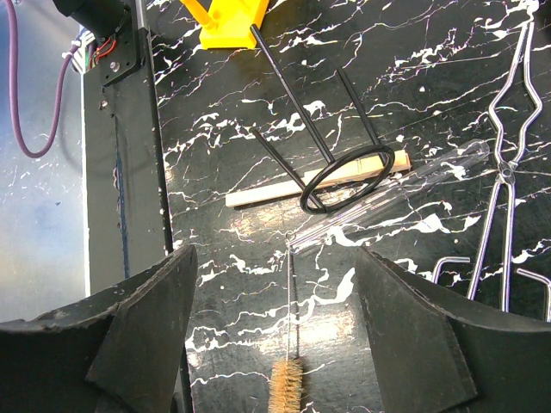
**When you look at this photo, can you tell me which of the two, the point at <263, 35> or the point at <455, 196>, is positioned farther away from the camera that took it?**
The point at <263, 35>

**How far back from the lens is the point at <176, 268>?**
11.8cm

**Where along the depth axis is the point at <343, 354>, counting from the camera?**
27.4cm

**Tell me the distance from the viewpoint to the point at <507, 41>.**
27.7cm

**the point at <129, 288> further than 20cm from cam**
No

